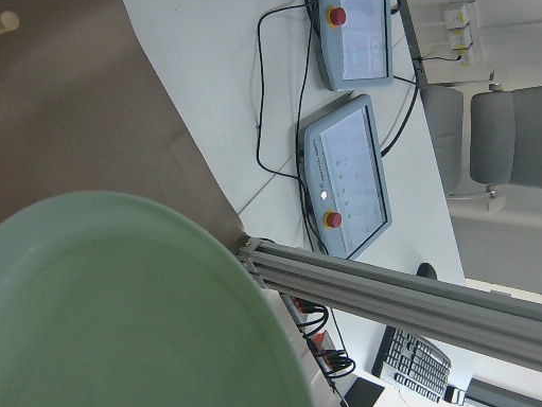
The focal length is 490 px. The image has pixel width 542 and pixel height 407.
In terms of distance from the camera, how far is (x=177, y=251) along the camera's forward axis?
0.23 m

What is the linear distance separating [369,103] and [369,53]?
0.09 meters

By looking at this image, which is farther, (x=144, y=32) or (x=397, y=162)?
(x=397, y=162)

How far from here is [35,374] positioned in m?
0.23

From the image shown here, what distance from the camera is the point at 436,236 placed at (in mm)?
1325

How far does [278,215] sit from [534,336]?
49.6 cm

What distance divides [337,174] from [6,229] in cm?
72.8

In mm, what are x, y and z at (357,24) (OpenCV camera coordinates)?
(160, -329, 902)

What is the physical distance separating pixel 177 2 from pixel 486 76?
209.2 centimetres

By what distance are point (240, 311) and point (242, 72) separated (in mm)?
582

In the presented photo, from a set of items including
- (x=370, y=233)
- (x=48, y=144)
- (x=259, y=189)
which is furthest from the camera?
(x=370, y=233)

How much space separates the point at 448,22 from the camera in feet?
7.31

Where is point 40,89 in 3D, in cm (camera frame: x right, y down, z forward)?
(-20.1, -10.0, 43.5)

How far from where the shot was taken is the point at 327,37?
835mm

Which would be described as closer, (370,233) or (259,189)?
(259,189)

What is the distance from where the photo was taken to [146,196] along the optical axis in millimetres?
525

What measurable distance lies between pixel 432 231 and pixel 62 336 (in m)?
1.20

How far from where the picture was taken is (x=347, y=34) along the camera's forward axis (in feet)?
2.89

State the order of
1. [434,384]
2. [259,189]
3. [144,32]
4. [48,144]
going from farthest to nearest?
1. [434,384]
2. [259,189]
3. [144,32]
4. [48,144]

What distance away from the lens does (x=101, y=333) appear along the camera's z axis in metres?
0.23

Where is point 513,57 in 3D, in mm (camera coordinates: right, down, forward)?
(1110, -667, 2216)

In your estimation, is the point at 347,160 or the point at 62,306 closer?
the point at 62,306

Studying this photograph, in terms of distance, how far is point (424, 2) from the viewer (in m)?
2.29
